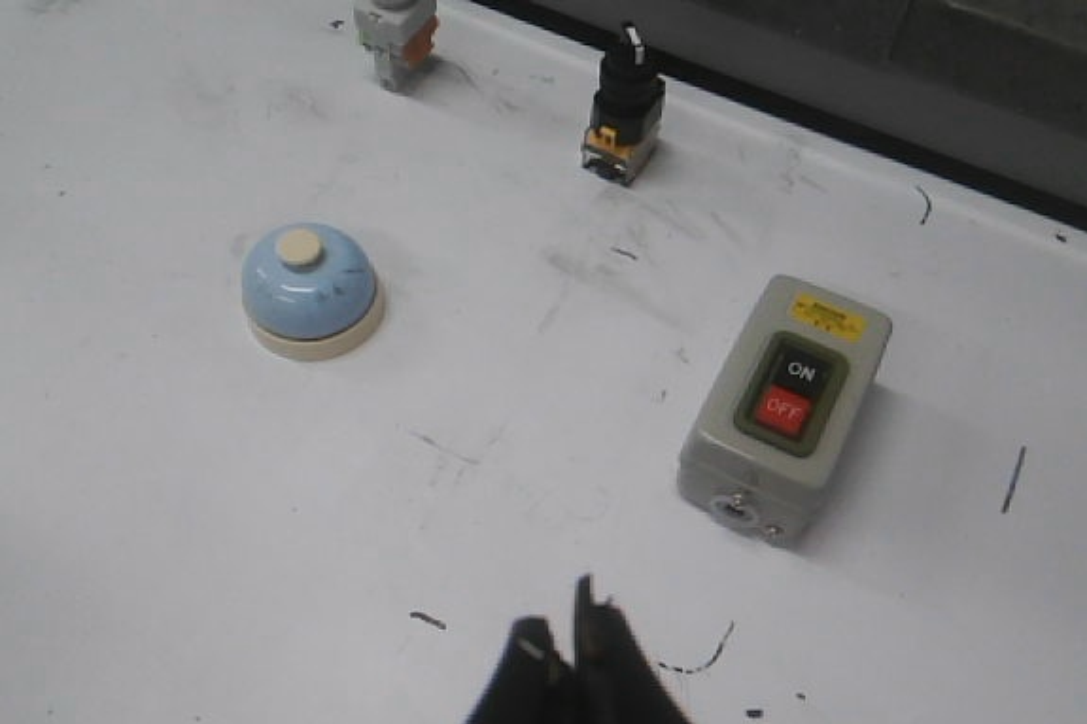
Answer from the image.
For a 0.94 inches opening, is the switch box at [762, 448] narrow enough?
No.
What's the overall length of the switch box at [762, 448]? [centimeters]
10.7 centimeters.
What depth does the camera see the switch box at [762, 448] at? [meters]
0.354 meters.
